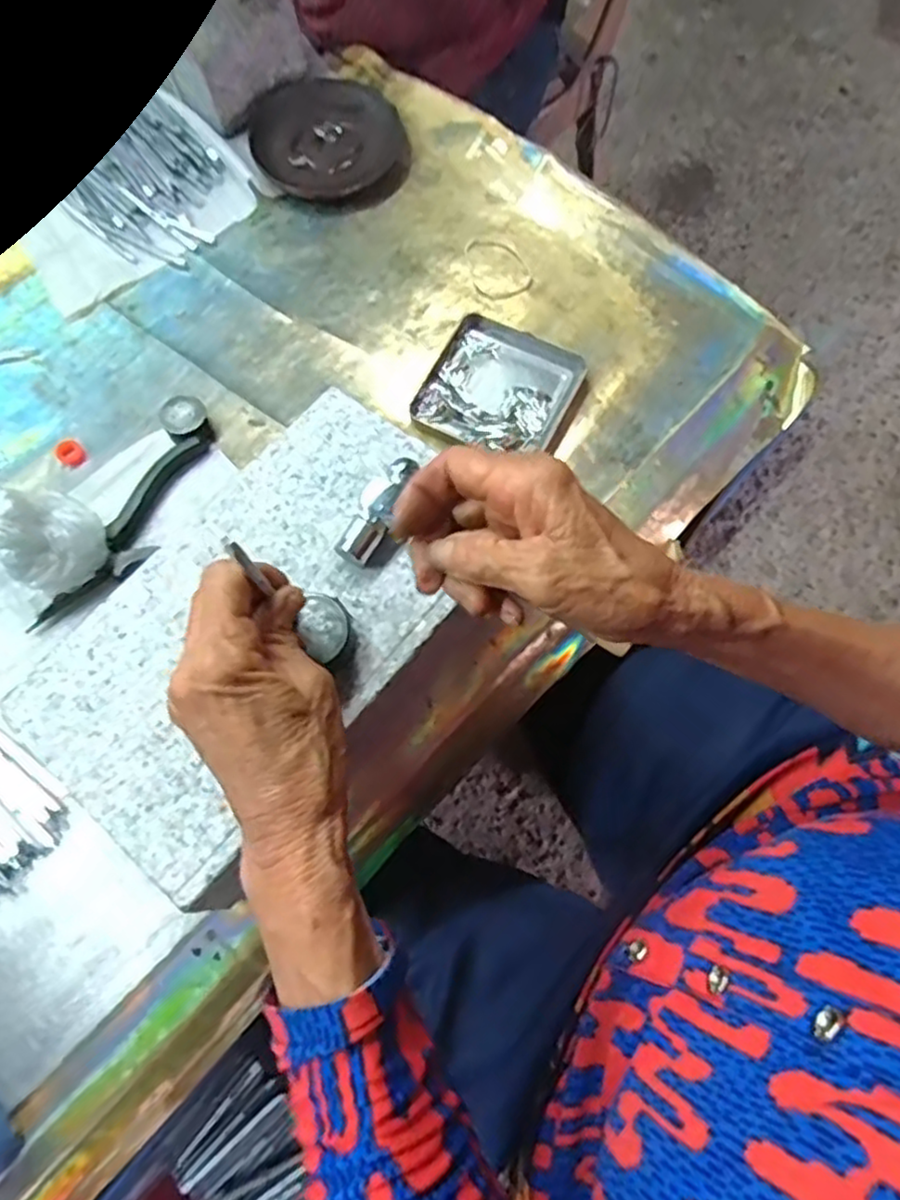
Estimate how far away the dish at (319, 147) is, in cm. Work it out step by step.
Edges: (248, 140), (407, 140)
Real span: about 13.1 cm
Apparent span = 407 - 248 = 159 px
Focal length: about 710 px
Distance from the camera = focal length * real span / apparent span = 710 * 13.1 / 159 = 58.5 cm
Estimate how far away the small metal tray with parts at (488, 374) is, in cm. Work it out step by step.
Edges: (436, 361), (564, 423)
Real span: about 9.9 cm
Apparent span = sqrt((564 - 436)^2 + (423 - 361)^2) = 142 px
Distance from the camera = focal length * real span / apparent span = 710 * 9.9 / 142 = 49.5 cm
